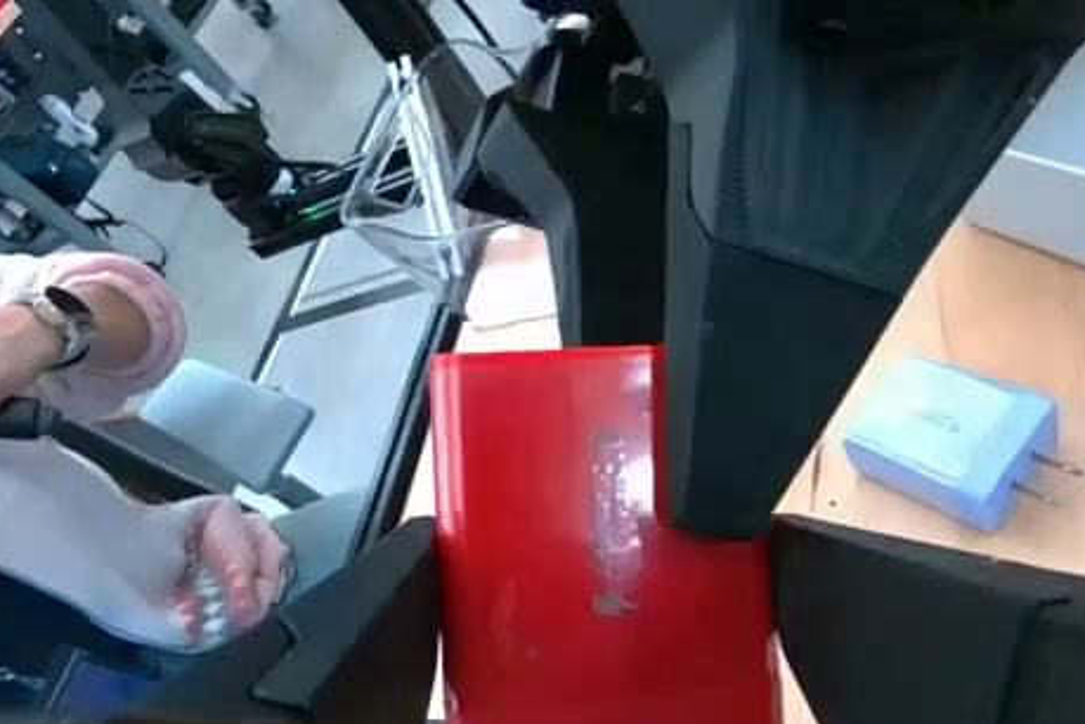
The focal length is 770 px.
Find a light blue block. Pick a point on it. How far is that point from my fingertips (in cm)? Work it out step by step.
Where the fingertips would meet: at (615, 556), depth ≈ 10.9 cm
Light blue block: at (949, 438), depth ≈ 26.7 cm
Ahead = object depth - fingertip depth = 26.7 - 10.9 = 15.8 cm
Right of the fingertips ≈ 13.2 cm
Down from the fingertips ≈ -1.4 cm
Distance = sqrt(ahead^2 + right^2 + down^2) = sqrt(15.8^2 + 13.2^2 + (-1.4)^2) = 20.6 cm
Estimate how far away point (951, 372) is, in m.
0.28
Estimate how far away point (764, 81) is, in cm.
8.1
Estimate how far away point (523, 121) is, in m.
0.14
